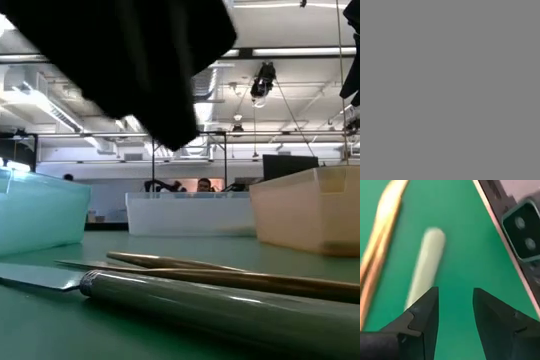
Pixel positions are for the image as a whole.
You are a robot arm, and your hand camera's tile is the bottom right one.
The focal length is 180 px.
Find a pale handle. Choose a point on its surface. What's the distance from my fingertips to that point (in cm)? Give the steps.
Where the fingertips would meet: pixel (456, 295), depth: about 11.0 cm
Pale handle: pixel (426, 264), depth: about 15.9 cm
Ahead = object depth - fingertip depth = 15.9 - 11.0 = 4.9 cm
Right of the fingertips: about -2.2 cm
Down from the fingertips: about -1.8 cm
Straight-line distance = sqrt(ahead^2 + right^2 + down^2) = sqrt(4.9^2 + (-2.2)^2 + (-1.8)^2) = 5.7 cm
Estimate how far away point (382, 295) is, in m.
0.16
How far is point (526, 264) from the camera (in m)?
0.16
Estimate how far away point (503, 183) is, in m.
0.18
